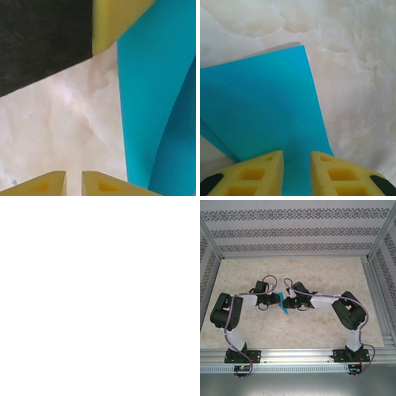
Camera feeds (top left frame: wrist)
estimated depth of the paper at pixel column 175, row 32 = 4.8 inches
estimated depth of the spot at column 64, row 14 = 3.1 inches
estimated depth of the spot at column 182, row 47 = 4.8 inches
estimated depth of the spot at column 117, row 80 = 5.6 inches
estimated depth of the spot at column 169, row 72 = 4.9 inches
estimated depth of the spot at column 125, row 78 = 5.4 inches
